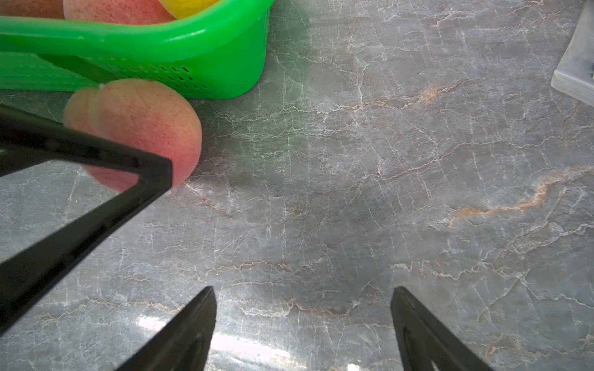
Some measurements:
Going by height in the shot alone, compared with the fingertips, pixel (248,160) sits higher.
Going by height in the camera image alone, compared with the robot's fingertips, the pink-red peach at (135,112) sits higher.
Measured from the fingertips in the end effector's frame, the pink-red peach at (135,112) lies 4 in left, 3 in up and 2 in forward.
